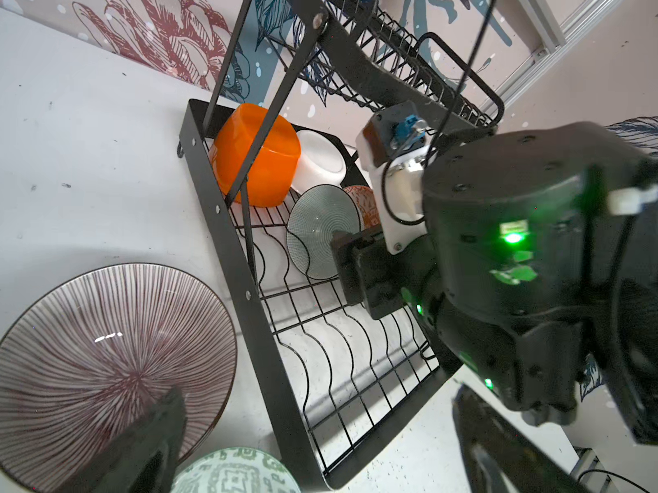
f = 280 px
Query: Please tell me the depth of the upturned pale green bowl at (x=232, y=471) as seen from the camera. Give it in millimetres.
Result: 195 mm from the camera.
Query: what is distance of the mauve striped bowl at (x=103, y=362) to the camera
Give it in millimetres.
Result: Approximately 178 mm.
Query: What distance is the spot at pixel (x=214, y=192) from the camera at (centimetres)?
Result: Somewhere near 29.3 cm.
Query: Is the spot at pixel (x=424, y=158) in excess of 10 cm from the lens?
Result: Yes.
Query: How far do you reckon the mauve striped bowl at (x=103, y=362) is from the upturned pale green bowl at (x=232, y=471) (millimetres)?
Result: Roughly 113 mm.
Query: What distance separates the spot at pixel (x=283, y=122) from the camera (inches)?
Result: 14.5 in.
